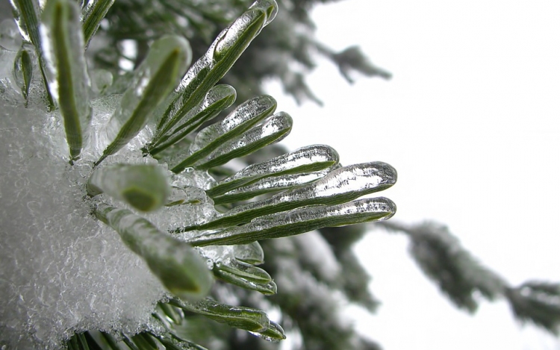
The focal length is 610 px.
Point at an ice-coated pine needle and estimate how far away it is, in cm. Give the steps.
Pixel: (313, 193)
Opposite edges: (183, 229), (395, 171)
Size in pixels = √((395 - 183)² + (229 - 171)²) = 220 px
True size ≈ 2.8 cm
Depth = focal length · true size / size in pixels = 610 · 2.8 / 220 = 7.8 cm
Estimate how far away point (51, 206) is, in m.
0.077
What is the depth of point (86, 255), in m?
0.077
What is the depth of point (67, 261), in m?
0.076
